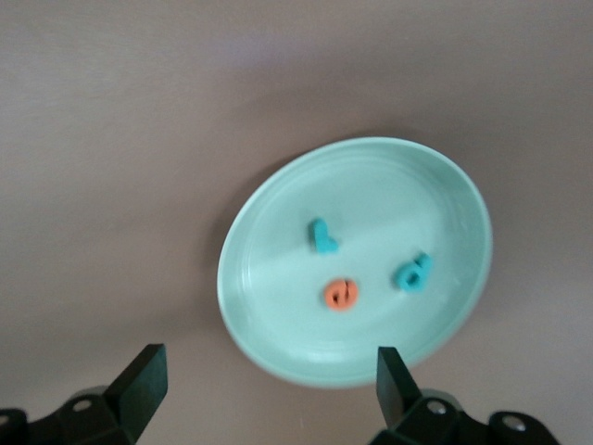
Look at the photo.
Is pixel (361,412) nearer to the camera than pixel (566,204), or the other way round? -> Pixel (566,204).
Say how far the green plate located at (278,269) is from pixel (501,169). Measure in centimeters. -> 18.4 cm.
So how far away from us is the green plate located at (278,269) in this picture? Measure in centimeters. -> 26.6 cm.
